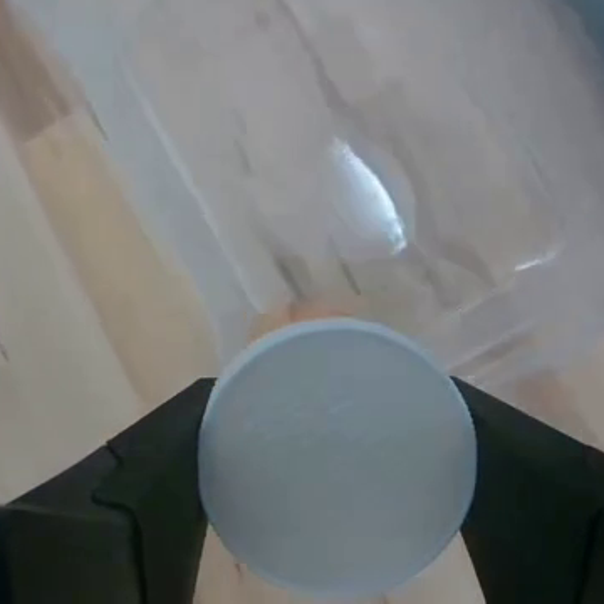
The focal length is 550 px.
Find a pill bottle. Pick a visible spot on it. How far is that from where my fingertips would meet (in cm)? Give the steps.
Where the fingertips would meet: pixel (327, 397), depth ≈ 10.9 cm
Pill bottle: pixel (336, 457), depth ≈ 8.5 cm
Ahead = object depth − fingertip depth = 8.5 − 10.9 = -2.4 cm
Right of the fingertips ≈ -0.1 cm
Down from the fingertips ≈ 0.5 cm
Distance = √(ahead² + right² + down²) = √((-2.4)² + (-0.1)² + 0.5²) = 2.5 cm
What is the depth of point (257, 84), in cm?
22.3
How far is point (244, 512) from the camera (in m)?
0.086
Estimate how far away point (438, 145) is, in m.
0.214
